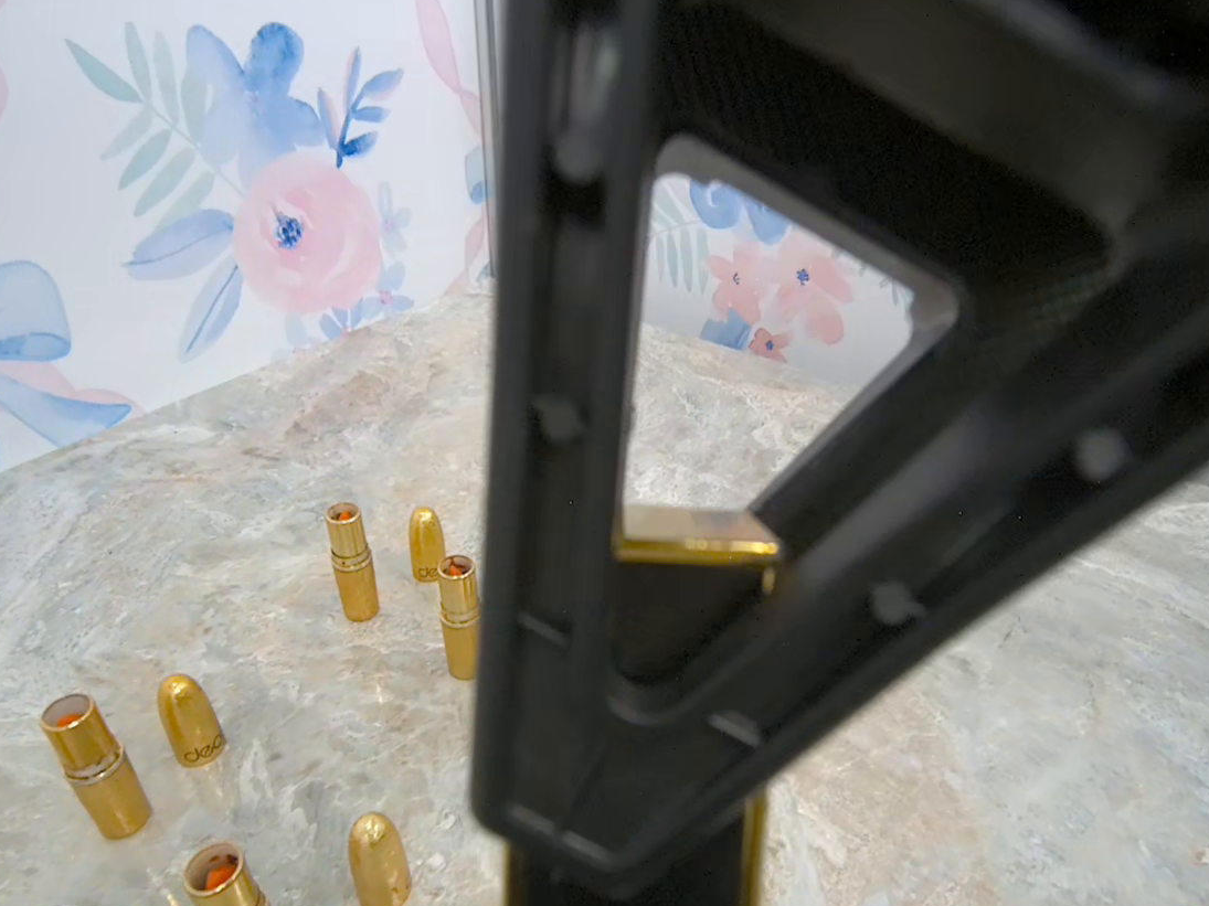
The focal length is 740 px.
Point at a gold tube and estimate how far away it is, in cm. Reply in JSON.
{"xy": [92, 756], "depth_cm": 27.0}
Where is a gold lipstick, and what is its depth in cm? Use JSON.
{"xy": [342, 521], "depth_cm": 36.1}
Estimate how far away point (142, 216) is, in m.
0.525
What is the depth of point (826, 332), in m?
0.686
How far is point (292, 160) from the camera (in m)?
0.601
